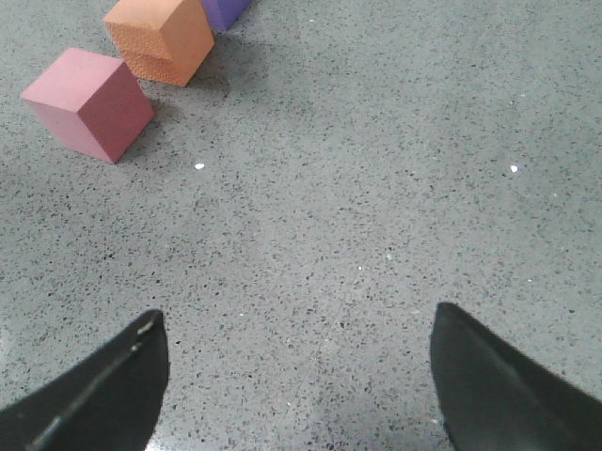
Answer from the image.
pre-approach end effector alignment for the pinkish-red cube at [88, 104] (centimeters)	left 15.8 and up 2.6
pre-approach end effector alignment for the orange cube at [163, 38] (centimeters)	left 11.6 and up 7.2
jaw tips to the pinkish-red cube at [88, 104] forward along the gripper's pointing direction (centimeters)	24.9
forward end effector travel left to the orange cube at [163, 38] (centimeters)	30.8
